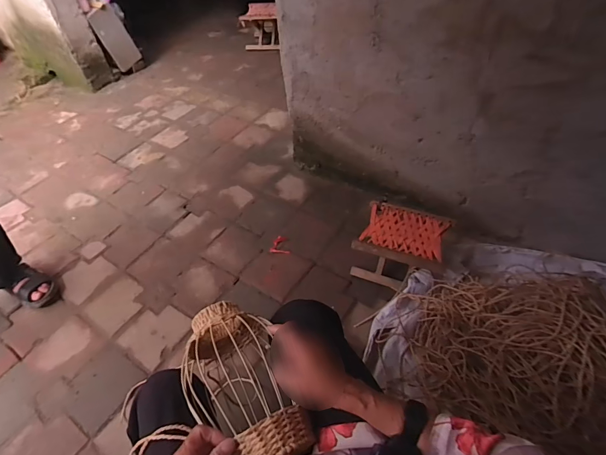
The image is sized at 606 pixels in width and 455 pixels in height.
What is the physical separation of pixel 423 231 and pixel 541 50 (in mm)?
575

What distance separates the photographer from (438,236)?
3.744 feet

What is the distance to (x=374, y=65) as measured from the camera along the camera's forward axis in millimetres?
1173

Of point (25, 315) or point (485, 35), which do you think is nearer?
point (485, 35)

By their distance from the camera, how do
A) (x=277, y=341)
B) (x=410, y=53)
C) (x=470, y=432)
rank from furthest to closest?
(x=410, y=53) > (x=277, y=341) > (x=470, y=432)

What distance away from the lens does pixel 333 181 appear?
66.73 inches

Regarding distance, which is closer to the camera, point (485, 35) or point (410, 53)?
point (485, 35)

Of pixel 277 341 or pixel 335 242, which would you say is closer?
pixel 277 341

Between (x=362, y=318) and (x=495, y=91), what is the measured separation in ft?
2.503

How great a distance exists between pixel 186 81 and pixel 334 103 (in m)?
1.571

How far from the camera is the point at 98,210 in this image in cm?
165.0

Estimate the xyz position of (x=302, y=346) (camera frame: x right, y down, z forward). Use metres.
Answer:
(-0.001, 0.174, 0.520)

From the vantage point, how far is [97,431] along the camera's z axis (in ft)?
3.247

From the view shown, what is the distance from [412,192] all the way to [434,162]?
0.197 meters

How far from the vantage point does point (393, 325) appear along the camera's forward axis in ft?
3.586

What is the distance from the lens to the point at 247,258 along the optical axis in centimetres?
138.2

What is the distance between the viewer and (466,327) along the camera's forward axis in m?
0.975

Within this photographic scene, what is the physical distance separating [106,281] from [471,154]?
1408mm

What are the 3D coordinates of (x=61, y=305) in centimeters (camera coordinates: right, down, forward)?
(-88.9, 28.7, 130.8)

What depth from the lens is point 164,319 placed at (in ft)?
3.993

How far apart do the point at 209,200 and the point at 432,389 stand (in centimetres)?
118.9

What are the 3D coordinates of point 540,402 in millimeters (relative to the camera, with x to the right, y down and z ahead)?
(552, 408, 827)

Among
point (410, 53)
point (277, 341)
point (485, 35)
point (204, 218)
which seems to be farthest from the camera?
point (204, 218)
